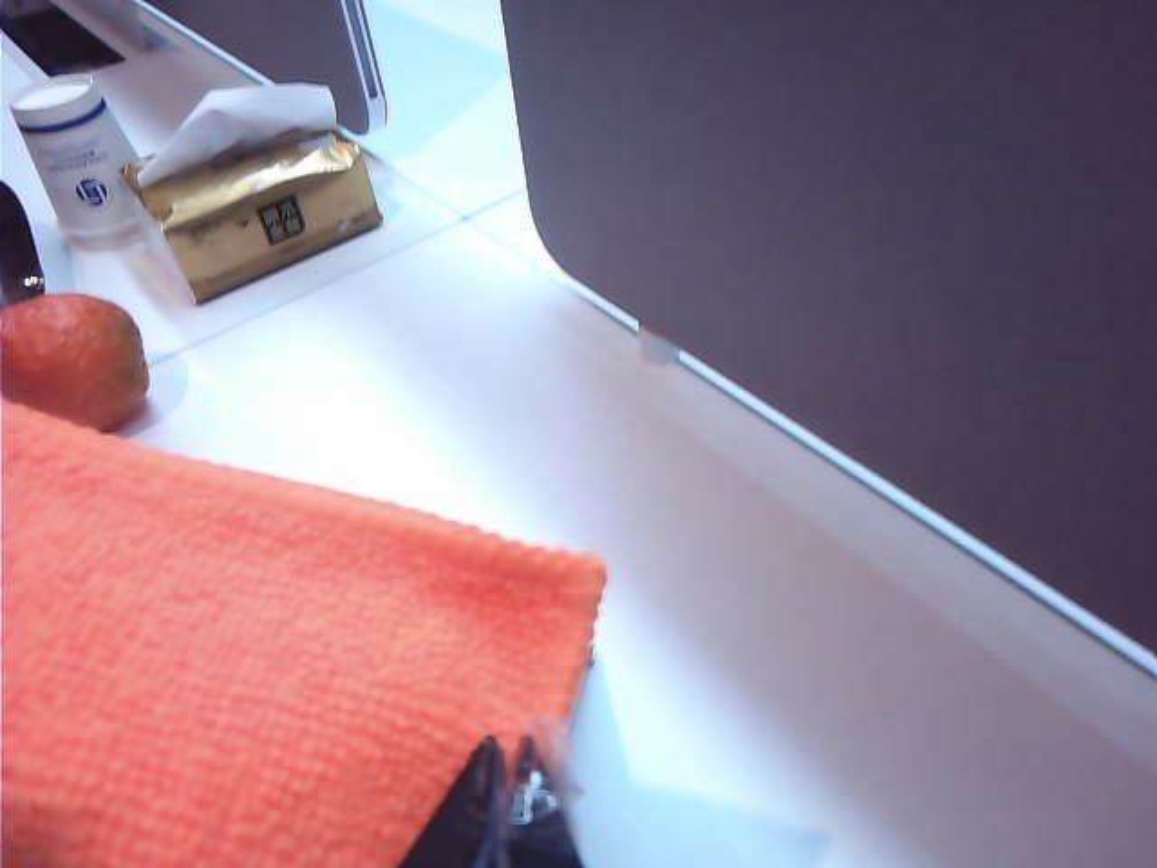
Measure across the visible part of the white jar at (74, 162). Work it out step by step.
Real span ≈ 5.9 cm
Opposite edges: (41, 177), (126, 141)
Span in the image = √((126 - 41)² + (177 - 141)²) = 92 px
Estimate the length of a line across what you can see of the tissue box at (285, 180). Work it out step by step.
Real span ≈ 13.0 cm
Opposite edges: (165, 233), (358, 149)
Span in the image = √((358 - 165)² + (233 - 149)²) = 210 px
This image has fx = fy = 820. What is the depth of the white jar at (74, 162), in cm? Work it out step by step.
Distance = focal length · real span / span in the image = 820 · 5.9 / 92 = 52.6 cm
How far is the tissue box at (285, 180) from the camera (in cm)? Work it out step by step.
Distance = focal length · real span / span in the image = 820 · 13.0 / 210 = 50.8 cm
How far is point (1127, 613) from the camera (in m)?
0.294
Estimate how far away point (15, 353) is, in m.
0.395
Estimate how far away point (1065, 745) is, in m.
0.296
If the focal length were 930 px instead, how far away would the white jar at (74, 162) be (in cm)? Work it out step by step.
Distance = focal length · real span / span in the image = 930 · 5.9 / 92 = 59.6 cm
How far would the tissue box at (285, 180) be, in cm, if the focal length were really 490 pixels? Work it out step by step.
Distance = focal length · real span / span in the image = 490 · 13.0 / 210 = 30.3 cm
